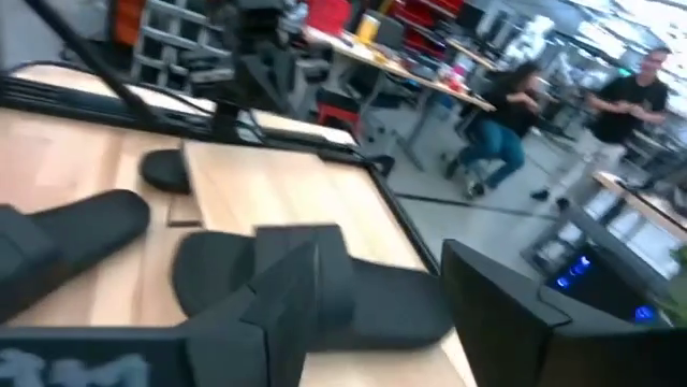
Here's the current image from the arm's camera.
Prompt: how much further does the gripper need to advance to be level with the black slide seen at (60, 251)
Measure in centimeters. Round it. Spell it out.
Response: Twenty-two centimetres

Prompt: Do we move right or left to line up with the black slide seen at (60, 251)?
Response: Left

